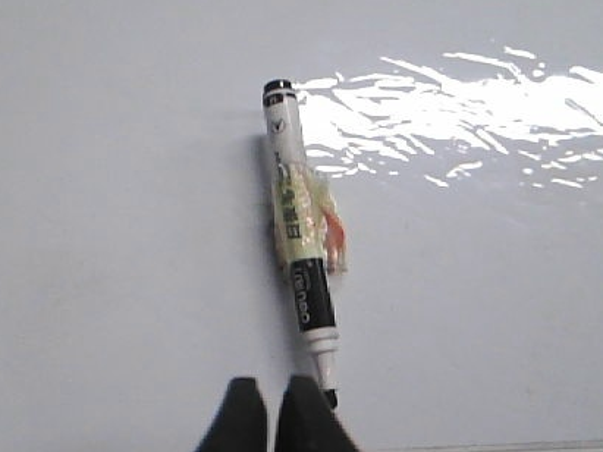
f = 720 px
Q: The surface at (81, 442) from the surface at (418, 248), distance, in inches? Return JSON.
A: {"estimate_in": 6.3}
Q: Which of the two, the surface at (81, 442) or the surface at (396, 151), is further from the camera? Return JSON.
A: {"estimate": "surface at (396, 151)"}
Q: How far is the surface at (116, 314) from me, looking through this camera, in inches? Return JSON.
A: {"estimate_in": 11.6}
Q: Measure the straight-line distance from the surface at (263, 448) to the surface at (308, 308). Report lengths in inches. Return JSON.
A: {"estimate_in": 7.5}
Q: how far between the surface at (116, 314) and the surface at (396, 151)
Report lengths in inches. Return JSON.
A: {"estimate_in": 5.6}
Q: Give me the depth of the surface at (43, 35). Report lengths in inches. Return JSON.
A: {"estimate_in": 13.3}
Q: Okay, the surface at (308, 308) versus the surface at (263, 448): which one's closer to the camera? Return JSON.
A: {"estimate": "surface at (263, 448)"}
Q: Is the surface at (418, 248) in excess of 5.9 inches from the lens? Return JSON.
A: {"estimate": true}
